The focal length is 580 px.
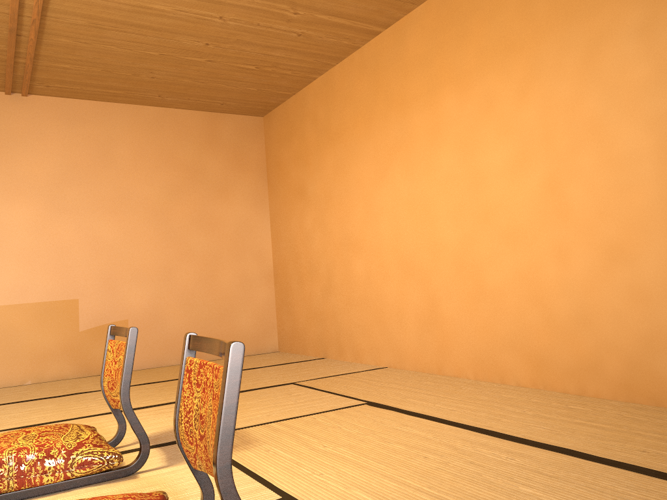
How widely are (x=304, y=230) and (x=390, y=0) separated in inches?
89.9

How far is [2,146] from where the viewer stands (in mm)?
4905

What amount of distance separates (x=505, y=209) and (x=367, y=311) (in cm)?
162

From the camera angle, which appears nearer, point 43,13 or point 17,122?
point 43,13

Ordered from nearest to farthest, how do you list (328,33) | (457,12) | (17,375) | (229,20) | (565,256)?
(565,256) < (457,12) < (229,20) < (328,33) < (17,375)

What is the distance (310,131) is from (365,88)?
930 mm

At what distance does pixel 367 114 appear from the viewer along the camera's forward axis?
449 cm

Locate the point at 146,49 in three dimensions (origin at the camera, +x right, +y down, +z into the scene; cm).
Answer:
(-140, -158, 430)

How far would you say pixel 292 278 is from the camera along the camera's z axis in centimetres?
573

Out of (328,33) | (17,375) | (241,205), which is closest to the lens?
(328,33)

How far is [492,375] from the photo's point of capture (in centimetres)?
347

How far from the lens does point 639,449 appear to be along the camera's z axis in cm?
202

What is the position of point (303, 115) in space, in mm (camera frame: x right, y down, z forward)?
(-283, -1365, 5397)

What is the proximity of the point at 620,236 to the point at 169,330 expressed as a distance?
162 inches

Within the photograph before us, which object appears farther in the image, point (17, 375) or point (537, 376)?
point (17, 375)

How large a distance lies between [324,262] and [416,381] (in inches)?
70.2

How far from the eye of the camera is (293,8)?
3.83 metres

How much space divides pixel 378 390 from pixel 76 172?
347cm

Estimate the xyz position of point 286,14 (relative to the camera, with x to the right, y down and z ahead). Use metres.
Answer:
(-0.32, -1.67, 3.91)

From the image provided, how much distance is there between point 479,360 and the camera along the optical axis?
3.56m

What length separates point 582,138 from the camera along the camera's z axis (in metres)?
2.89

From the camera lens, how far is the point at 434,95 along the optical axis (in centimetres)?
382

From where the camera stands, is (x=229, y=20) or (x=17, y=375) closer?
(x=229, y=20)
